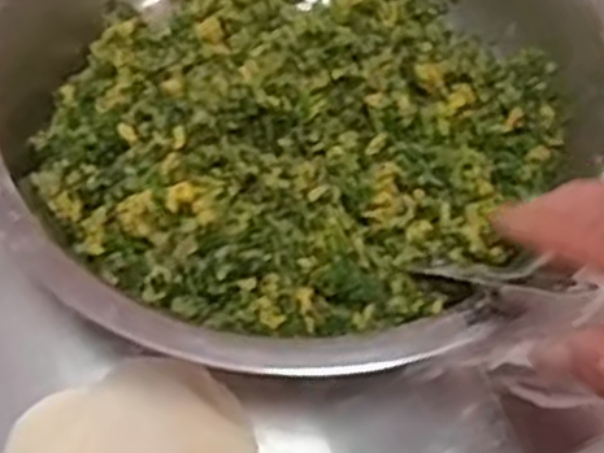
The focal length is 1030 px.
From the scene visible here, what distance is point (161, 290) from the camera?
0.40m

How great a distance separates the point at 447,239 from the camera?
42.6cm

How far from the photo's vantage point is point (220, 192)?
408 millimetres

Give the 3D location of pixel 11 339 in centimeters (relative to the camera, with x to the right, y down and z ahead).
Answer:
(-12.8, 5.0, 45.6)

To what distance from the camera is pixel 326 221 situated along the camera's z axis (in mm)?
418

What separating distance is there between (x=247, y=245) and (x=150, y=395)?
8.3 centimetres

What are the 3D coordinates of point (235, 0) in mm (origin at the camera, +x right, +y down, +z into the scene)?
(-33, -114, 521)

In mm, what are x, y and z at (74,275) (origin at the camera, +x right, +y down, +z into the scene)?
(-83, 18, 380)

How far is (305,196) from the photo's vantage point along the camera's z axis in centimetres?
42.5

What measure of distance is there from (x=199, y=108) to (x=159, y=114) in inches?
0.67

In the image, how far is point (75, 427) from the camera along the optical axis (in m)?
0.43

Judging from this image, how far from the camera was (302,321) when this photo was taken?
40.5 centimetres

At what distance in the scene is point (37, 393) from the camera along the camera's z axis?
1.471 feet

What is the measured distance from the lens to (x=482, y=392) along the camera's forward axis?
0.44 metres
